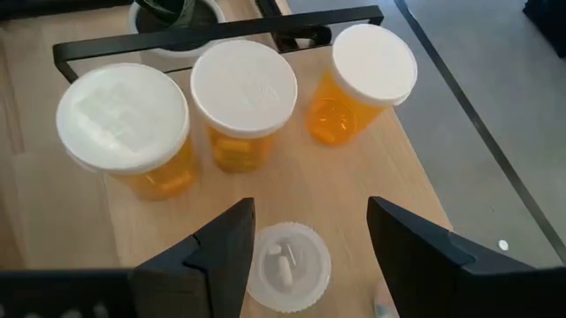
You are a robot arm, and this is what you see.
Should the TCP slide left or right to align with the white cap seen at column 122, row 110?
Left, judging by the image.
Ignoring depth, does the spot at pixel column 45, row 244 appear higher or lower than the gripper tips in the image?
In the image, the spot at pixel column 45, row 244 appears lower than the gripper tips.
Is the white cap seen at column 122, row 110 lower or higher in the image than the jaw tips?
In the image, the white cap seen at column 122, row 110 appears higher than the jaw tips.
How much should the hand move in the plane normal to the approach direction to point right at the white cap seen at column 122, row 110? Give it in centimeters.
You'd move 7.2 centimeters to the left and 3.5 centimeters up.
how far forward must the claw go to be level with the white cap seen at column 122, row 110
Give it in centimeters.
1.0 centimeters in the pointing direction.
